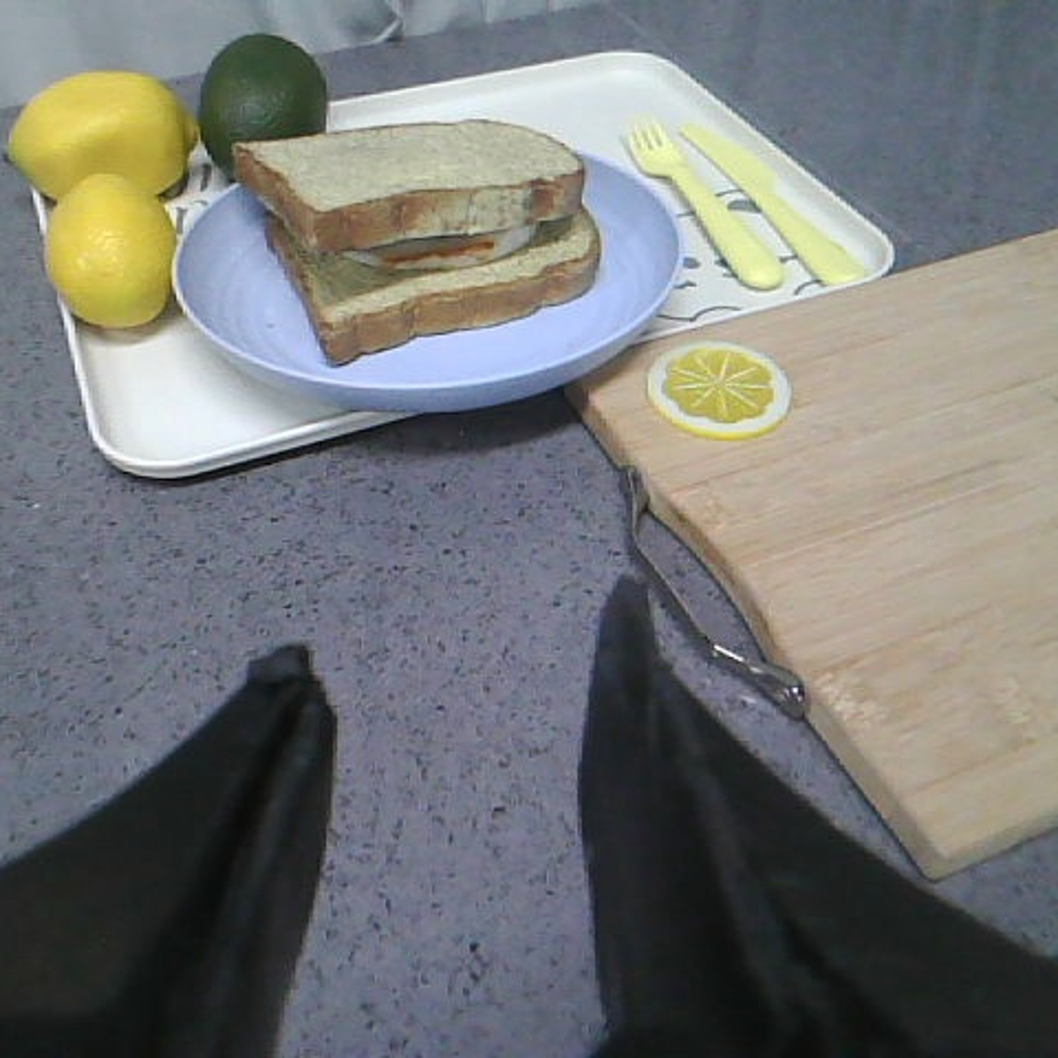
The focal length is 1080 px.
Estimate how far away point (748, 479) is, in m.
0.406
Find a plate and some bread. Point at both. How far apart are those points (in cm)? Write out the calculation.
Plate: pixel (239, 296), depth ≈ 49.3 cm
Bread: pixel (366, 309), depth ≈ 45.3 cm
Gap across the image ≈ 6.3 cm
Depth gap = 49.3 - 45.3 = 4.0 cm
Straight-line distance = √(gap across the image² + depth gap²) = √(6.3² + 4.0²) = 7.5 cm
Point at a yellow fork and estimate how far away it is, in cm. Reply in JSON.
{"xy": [655, 153], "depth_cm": 60.3}
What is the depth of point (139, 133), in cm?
53.4
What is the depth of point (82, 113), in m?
0.529
